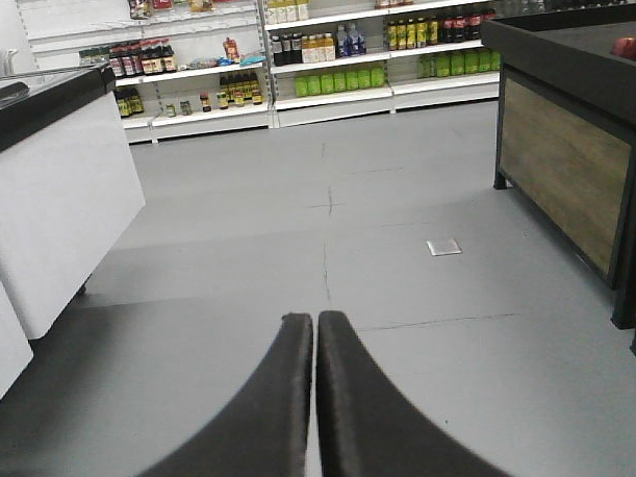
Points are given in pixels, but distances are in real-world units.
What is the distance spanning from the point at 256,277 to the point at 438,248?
719 mm

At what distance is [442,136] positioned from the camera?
324.0 cm

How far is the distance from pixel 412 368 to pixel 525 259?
70.1 cm

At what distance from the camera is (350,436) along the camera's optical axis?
0.071 meters

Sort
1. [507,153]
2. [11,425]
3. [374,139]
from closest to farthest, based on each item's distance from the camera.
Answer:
[11,425] < [507,153] < [374,139]

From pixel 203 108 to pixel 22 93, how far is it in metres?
2.681

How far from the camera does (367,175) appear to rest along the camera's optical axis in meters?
2.805

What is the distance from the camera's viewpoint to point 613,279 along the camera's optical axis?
58.01 inches

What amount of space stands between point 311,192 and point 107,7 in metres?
2.506

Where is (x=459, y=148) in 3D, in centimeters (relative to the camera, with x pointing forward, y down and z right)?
(301.2, -52.7, 82.3)

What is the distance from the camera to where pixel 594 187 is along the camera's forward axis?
5.035 feet

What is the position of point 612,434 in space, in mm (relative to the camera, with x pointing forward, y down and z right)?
(1199, 444, 665)

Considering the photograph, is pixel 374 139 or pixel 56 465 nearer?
pixel 56 465

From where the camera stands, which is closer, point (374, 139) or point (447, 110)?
point (374, 139)

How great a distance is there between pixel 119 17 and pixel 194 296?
298.9 cm

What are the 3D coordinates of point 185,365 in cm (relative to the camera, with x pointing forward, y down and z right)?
(158.5, 38.6, -40.4)

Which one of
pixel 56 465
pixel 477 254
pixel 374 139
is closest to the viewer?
pixel 56 465

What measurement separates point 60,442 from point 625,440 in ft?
4.506

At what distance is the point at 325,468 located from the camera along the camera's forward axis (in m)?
0.099

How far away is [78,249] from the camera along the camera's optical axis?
1.432m

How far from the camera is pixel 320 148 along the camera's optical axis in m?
3.329

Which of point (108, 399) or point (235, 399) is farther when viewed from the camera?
point (108, 399)

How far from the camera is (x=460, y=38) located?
12.372 feet
